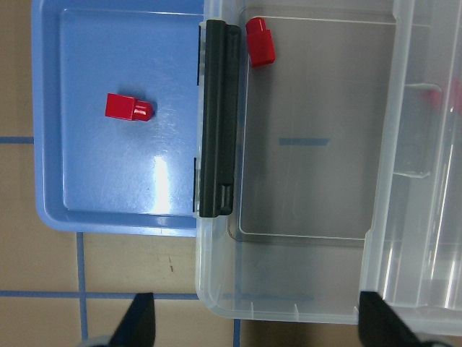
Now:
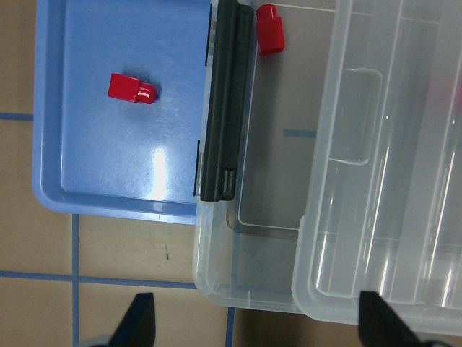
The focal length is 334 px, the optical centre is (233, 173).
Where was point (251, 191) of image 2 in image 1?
[250, 201]
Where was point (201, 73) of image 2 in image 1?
[195, 90]
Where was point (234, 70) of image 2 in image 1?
[225, 88]
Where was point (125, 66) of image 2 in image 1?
[121, 85]
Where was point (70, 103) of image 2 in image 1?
[69, 124]
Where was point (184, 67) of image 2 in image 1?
[178, 83]
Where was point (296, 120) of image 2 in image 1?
[291, 129]
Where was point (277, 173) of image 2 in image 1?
[275, 182]
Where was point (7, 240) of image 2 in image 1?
[14, 261]
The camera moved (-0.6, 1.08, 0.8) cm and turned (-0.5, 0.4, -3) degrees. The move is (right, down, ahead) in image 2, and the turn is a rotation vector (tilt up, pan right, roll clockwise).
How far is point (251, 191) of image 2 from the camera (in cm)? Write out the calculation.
In image 1: (250, 201)
Lens distortion: small
With the camera's turn undone = (250, 201) rotated by (0.5, -0.4, 3) degrees = (246, 199)
Shift in y = 199 − 191 = 8 px, too small to triangulate
Depth ≈ 48.0 cm
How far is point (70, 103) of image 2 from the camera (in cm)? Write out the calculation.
In image 1: (69, 124)
Lens distortion: small
With the camera's turn undone = (69, 124) rotated by (0.5, -0.4, 3) degrees = (69, 112)
Shift in y = 112 − 103 = 9 px, too small to triangulate
Depth ≈ 46.9 cm
